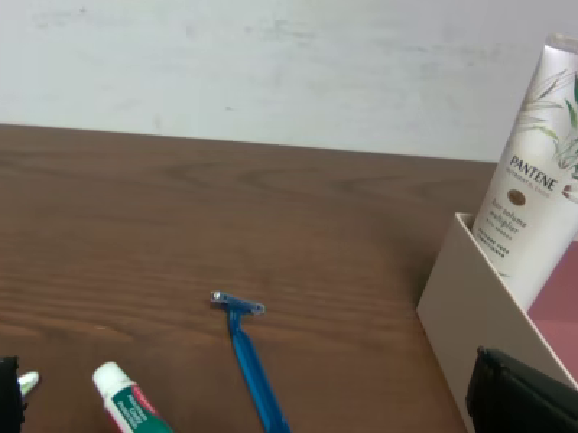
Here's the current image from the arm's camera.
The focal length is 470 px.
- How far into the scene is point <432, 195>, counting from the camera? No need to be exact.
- ~57 centimeters
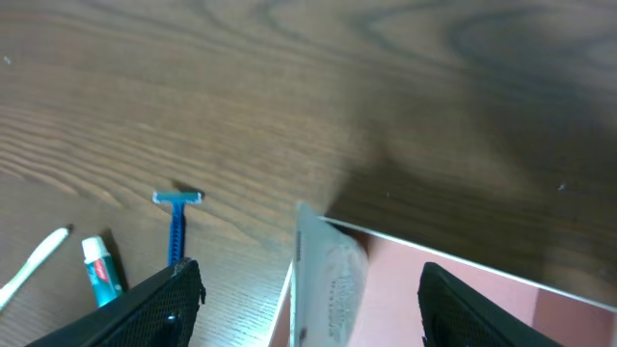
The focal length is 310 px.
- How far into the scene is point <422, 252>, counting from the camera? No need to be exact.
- ~28 centimeters
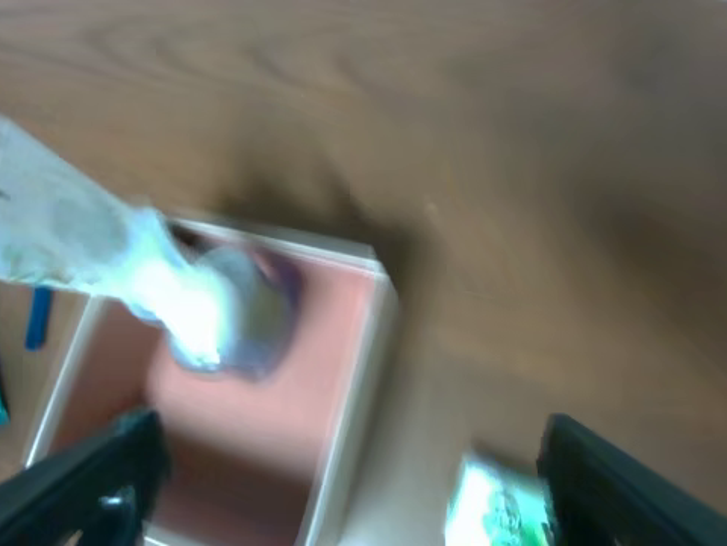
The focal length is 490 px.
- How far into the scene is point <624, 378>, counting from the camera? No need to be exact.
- ~34 centimeters
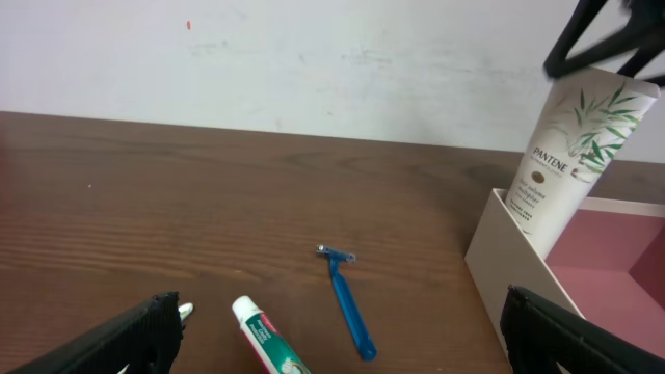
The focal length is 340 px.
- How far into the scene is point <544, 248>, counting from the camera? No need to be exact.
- ~28 centimeters
